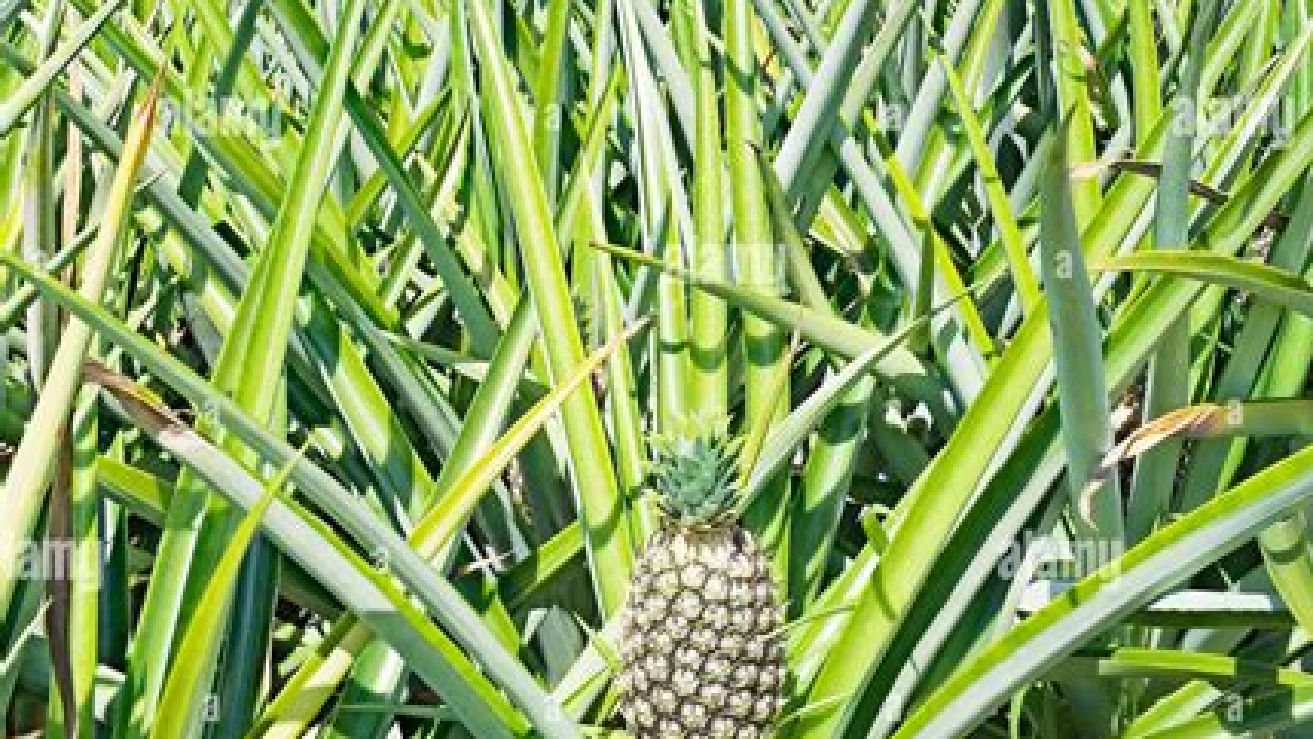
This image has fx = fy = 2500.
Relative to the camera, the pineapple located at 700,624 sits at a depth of 6.1 ft.
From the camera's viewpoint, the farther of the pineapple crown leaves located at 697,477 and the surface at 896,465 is the surface at 896,465.
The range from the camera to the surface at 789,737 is 6.5 ft.
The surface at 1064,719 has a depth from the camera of 7.0 ft.
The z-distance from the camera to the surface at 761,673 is 6.2 ft.
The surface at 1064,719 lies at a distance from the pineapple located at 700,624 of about 1.4 ft.
